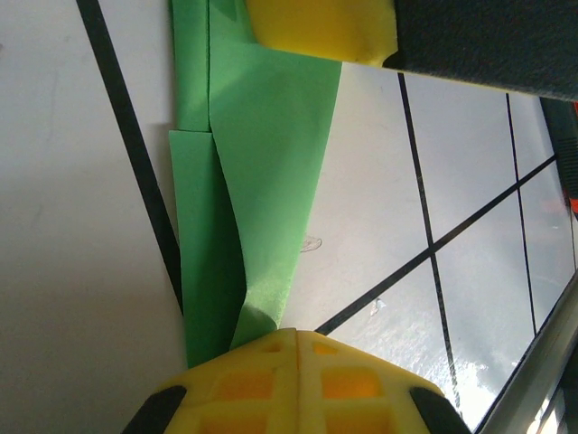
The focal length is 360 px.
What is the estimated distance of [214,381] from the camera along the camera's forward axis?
67 millimetres

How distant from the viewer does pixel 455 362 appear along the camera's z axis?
0.16 meters

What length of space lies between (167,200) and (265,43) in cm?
4.2

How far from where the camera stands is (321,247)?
106 millimetres

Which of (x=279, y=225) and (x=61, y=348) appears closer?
(x=61, y=348)

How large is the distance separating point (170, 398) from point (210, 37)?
0.07 meters

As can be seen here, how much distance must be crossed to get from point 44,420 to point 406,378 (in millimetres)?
66

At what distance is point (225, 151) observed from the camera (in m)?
0.08

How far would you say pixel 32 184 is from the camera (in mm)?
62

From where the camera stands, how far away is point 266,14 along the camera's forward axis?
7.8 cm

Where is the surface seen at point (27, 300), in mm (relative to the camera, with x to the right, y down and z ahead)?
(-45, 14, 61)

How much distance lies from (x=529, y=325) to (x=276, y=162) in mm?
216

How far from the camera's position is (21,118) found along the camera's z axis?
0.199ft

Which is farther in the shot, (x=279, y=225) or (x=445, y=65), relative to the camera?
(x=279, y=225)

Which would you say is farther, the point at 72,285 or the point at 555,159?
the point at 555,159

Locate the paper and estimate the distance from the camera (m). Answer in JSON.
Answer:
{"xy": [262, 181], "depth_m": 0.084}

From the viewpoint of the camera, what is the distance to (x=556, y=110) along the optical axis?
22.5 centimetres

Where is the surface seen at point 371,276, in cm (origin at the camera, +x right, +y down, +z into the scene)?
(2.8, 1.9, 12.1)
